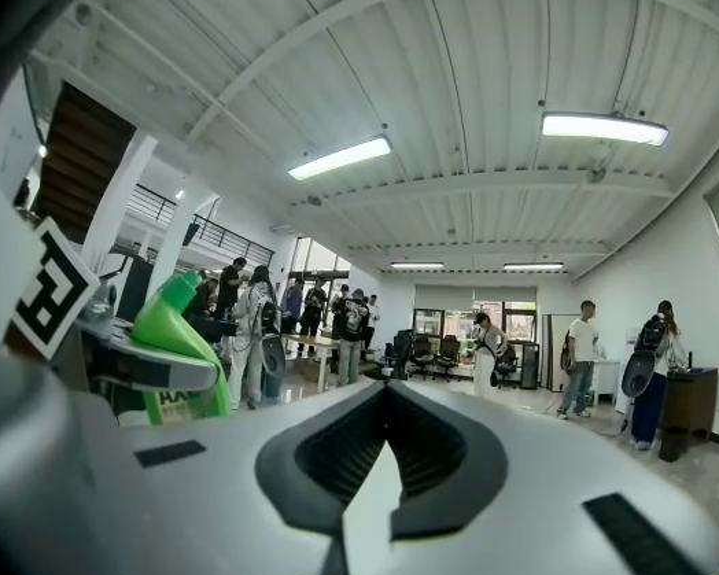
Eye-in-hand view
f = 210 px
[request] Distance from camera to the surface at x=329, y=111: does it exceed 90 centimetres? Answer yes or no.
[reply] yes
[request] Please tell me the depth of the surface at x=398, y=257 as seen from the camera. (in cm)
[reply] That's 464.4 centimetres.
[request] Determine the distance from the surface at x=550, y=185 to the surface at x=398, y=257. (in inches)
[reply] Estimated: 131.5 inches.
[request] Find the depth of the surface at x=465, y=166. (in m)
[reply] 1.903 metres from the camera.
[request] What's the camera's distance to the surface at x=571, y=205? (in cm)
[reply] Estimated at 184.0 centimetres.
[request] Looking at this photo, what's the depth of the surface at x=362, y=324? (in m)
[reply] The surface at x=362, y=324 sits about 3.370 metres away.
